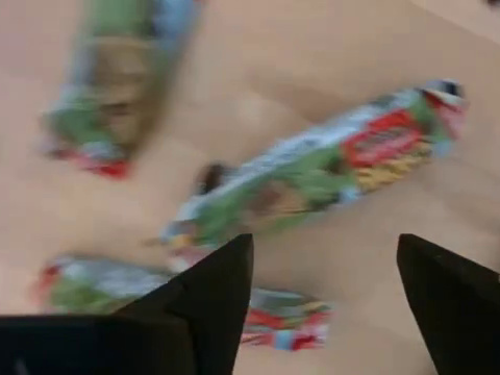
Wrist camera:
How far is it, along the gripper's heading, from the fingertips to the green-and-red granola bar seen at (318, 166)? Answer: 1.5 in
